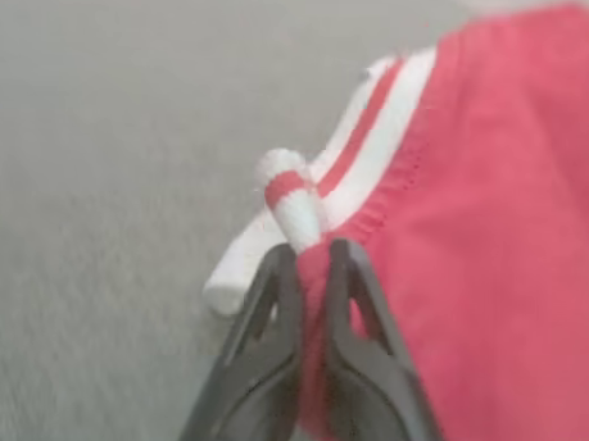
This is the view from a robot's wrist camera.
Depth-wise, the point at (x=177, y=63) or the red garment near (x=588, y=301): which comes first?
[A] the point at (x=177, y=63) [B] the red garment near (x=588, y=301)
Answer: B
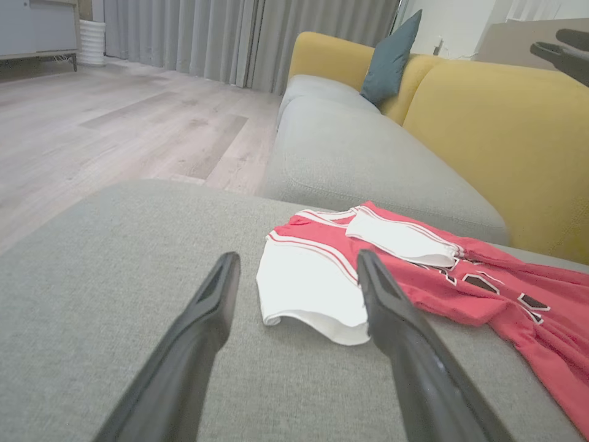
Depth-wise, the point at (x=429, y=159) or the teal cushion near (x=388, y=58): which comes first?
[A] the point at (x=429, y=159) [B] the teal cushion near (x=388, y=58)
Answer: A
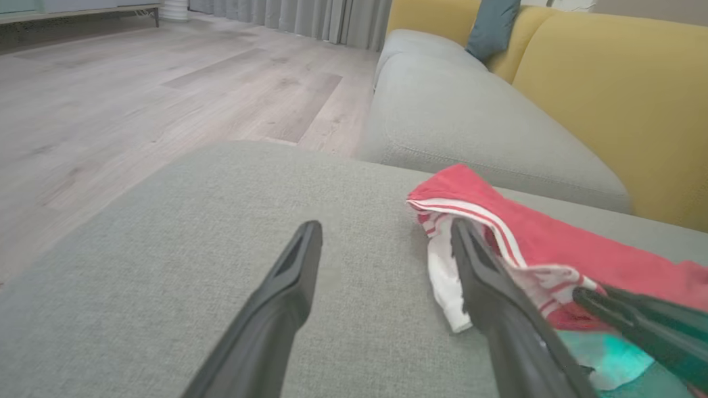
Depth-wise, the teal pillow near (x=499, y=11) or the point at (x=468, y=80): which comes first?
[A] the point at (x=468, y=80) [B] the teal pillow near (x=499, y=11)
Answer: A
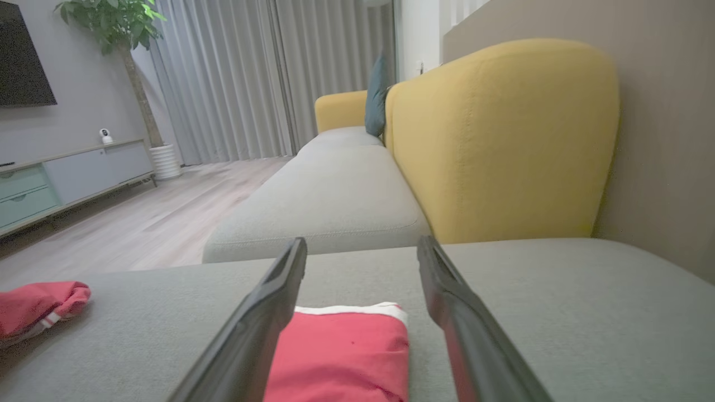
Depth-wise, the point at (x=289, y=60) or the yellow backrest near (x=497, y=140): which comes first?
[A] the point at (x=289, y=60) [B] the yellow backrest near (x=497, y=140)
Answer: B
